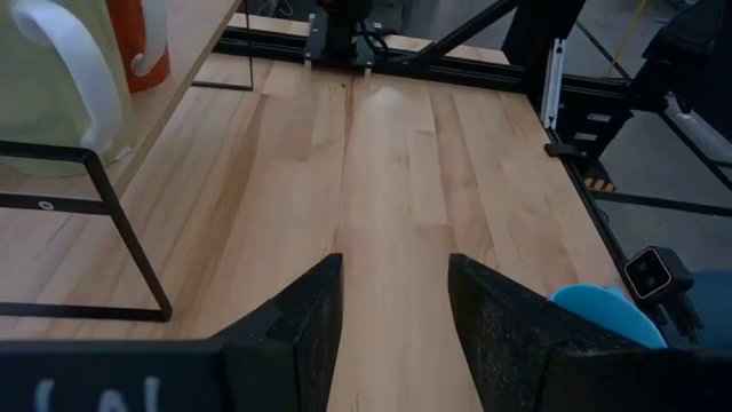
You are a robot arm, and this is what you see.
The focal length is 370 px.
depth to the dark metal frame bar at (24,150)	20 cm
distance from fingertips to the mug at (149,26)	25 cm
the dark metal frame bar at (24,150) in-plane fingertip correction	Left by 20 cm; up by 2 cm
